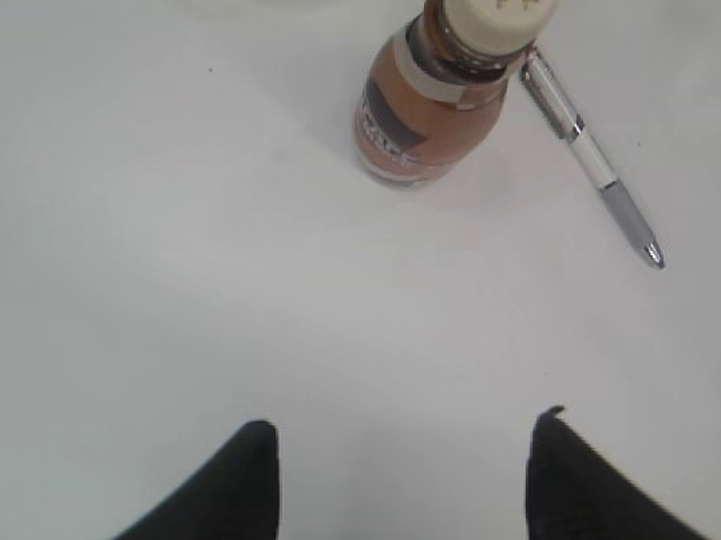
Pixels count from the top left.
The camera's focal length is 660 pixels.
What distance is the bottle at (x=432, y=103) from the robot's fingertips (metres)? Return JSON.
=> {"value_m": 0.161}
